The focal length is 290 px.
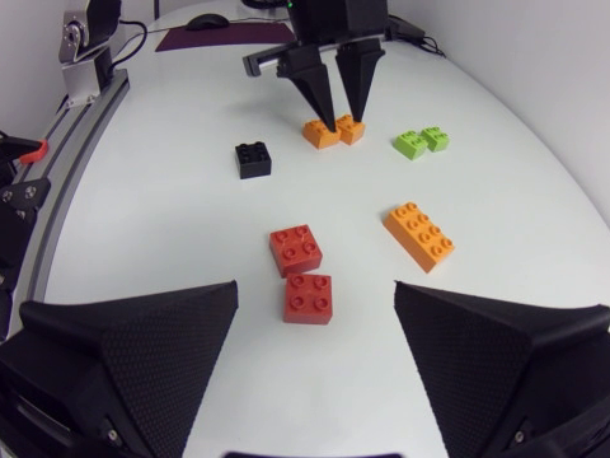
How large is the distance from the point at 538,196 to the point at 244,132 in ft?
1.479

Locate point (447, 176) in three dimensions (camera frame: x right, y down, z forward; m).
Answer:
(0.183, -0.066, 0.334)

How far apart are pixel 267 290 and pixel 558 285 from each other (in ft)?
1.102

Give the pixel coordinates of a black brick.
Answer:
(253, 158)

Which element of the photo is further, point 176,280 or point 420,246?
point 420,246

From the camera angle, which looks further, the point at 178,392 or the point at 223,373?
the point at 223,373

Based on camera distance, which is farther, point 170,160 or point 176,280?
point 170,160

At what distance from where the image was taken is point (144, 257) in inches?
8.36

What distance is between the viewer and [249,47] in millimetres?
541

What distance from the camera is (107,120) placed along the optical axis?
314mm

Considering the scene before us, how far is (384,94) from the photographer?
458mm

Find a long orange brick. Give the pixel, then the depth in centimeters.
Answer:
(420, 235), 23.8 centimeters

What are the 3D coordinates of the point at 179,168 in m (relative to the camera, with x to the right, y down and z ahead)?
(-0.132, -0.062, 0.280)

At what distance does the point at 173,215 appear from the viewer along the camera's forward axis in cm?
24.2

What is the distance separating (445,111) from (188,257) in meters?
0.496

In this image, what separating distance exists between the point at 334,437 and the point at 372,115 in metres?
0.403

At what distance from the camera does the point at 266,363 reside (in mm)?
179

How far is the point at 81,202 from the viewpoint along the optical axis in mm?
233

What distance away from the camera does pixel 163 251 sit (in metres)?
0.219
